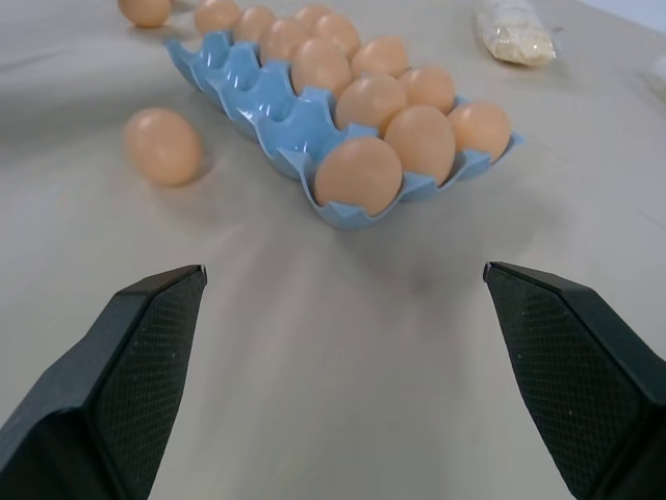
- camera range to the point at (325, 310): 18.4cm
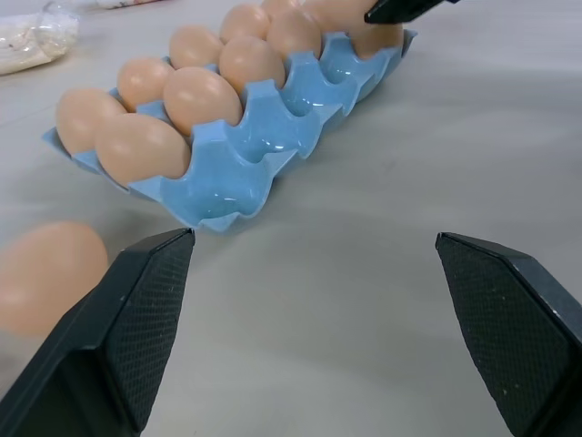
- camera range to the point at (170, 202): 16.8cm
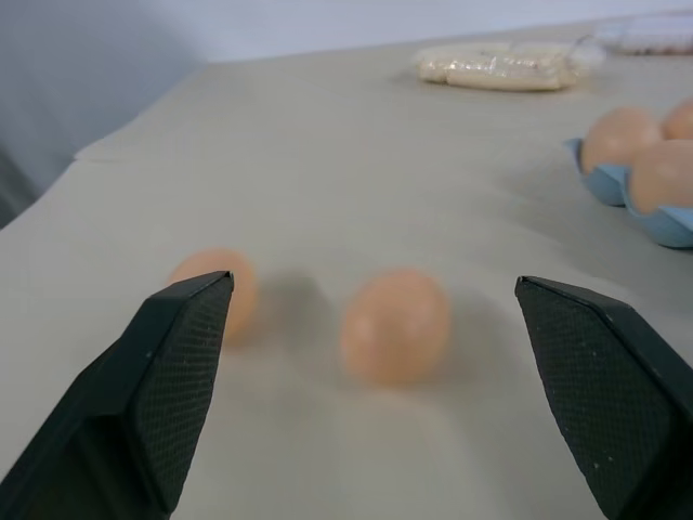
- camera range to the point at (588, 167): 23.2cm
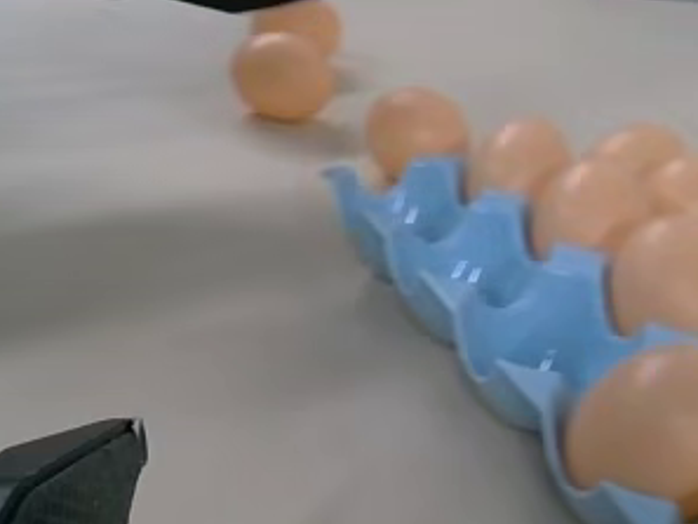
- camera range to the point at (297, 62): 44.9cm
